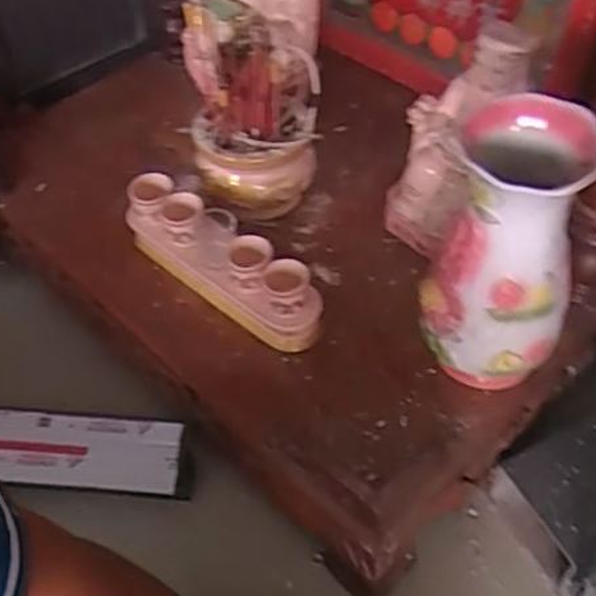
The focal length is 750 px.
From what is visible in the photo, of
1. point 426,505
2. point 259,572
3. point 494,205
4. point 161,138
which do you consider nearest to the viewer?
point 494,205

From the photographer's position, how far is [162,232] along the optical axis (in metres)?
0.72

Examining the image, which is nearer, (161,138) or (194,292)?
(194,292)

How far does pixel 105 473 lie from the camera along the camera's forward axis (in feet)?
2.27

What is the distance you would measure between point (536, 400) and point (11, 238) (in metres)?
0.60

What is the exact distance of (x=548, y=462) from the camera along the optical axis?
2.172ft

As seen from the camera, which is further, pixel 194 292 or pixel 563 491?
pixel 194 292

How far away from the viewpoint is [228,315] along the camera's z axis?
712 millimetres

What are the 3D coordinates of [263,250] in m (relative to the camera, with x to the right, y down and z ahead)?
(-0.031, -0.044, 0.681)

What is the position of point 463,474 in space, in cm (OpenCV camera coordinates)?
(14.2, 15.1, 64.5)

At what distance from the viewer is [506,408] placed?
65.1cm

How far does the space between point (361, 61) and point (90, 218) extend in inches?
15.65

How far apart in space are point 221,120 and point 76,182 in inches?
8.73

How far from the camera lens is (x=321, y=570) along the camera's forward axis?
0.68 m

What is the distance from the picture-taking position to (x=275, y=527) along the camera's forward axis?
27.36 inches

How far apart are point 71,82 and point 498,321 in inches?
28.65

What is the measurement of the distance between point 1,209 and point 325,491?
1.665 feet

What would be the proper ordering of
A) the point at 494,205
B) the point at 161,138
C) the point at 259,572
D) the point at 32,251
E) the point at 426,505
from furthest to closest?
the point at 161,138 > the point at 32,251 > the point at 259,572 > the point at 426,505 > the point at 494,205

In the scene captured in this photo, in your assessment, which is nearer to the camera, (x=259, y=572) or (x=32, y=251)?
(x=259, y=572)

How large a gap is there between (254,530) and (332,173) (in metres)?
0.41

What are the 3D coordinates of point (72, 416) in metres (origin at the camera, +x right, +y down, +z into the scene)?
(-0.217, 0.113, 0.725)

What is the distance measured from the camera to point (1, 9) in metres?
0.96

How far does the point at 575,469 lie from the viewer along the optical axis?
660 mm
